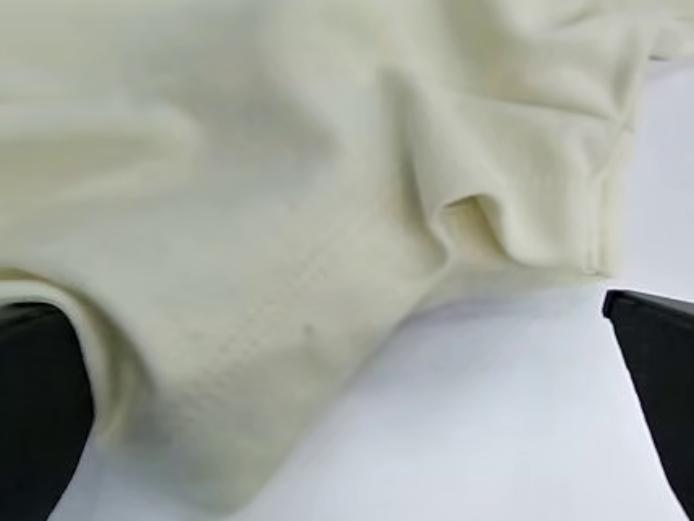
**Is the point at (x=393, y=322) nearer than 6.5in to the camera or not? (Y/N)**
Y.

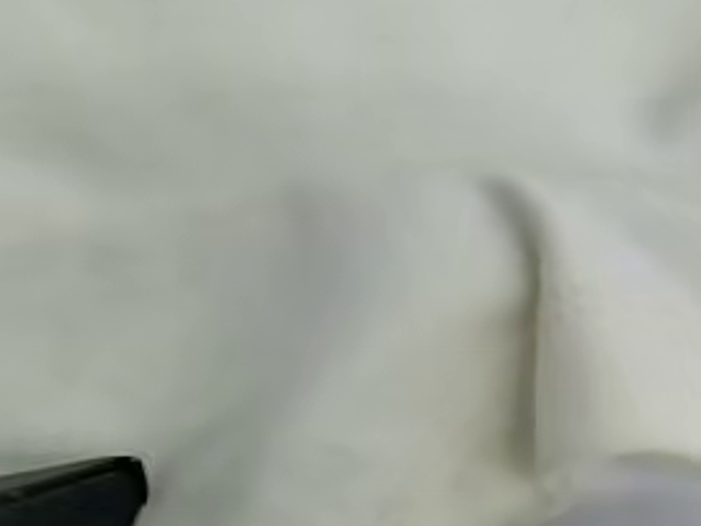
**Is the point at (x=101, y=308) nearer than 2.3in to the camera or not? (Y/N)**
N.

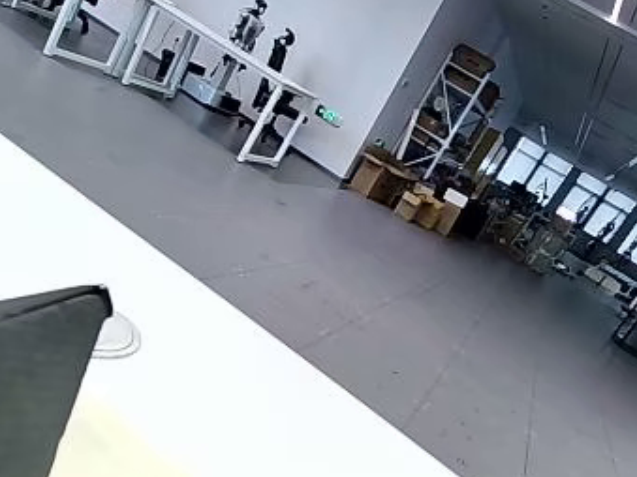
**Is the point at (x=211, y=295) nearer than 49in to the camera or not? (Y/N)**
Y.

